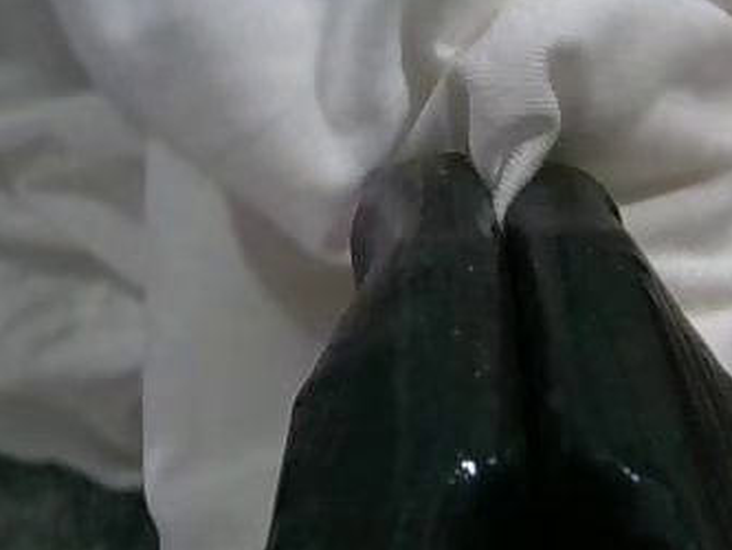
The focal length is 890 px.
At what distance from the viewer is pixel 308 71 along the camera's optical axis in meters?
0.101

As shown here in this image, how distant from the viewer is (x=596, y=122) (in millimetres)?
96

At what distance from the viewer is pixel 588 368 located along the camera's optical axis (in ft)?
0.203

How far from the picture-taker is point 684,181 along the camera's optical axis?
0.108m

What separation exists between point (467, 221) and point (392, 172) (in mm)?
14

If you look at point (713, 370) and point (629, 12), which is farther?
point (629, 12)

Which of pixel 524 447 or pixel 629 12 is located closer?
pixel 524 447

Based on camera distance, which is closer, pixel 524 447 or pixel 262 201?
pixel 524 447

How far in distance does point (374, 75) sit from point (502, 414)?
5.0cm

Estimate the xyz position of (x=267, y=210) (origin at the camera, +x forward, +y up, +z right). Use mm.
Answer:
(104, 7, -11)

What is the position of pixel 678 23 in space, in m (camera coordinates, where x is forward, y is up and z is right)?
(0.098, 0.029, 0.036)

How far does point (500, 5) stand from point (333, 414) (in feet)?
0.178

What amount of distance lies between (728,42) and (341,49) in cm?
4.8

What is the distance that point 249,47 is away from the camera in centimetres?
9.9

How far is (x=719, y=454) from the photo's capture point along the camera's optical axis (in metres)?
0.059

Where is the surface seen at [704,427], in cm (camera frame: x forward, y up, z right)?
(6.0, -1.0, 2.3)

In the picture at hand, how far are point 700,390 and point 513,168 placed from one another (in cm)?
3.3

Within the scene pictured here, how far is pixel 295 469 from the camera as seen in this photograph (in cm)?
6.3

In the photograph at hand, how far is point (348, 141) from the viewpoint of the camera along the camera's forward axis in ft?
0.332

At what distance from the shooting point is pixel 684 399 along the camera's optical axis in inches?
2.39
